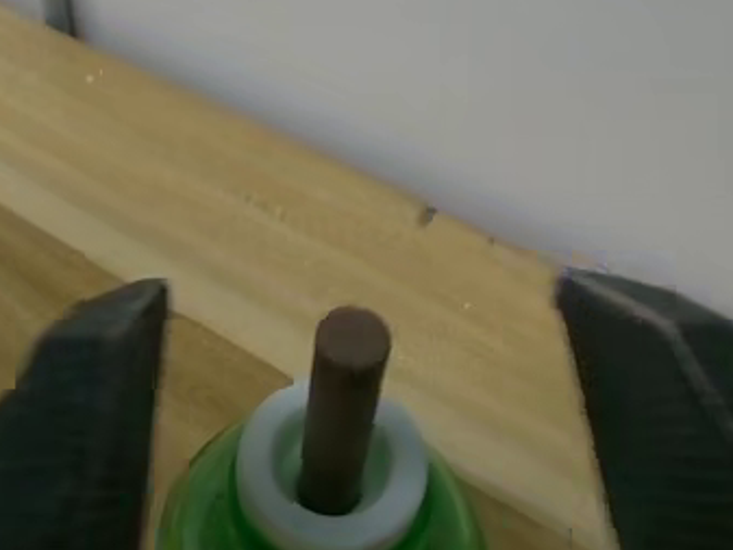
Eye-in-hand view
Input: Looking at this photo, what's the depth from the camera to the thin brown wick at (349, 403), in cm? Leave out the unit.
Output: 8.8
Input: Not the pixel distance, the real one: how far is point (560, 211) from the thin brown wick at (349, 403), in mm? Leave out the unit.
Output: 121
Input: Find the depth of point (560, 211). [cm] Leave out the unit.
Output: 19.7
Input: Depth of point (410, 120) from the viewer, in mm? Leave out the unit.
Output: 199
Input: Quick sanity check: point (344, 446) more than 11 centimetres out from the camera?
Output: no
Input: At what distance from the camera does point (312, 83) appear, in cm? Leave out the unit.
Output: 20.6
